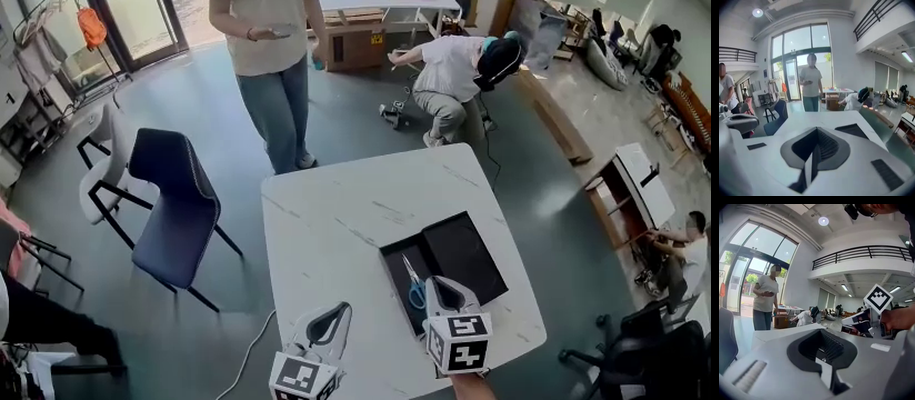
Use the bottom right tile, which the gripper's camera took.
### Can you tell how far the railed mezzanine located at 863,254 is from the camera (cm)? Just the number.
153

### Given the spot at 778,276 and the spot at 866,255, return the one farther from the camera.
spot at 778,276

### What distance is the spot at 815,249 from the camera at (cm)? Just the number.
324

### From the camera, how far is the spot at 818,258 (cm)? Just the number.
310

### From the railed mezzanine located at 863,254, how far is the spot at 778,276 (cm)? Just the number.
392

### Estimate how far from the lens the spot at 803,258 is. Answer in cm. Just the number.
286

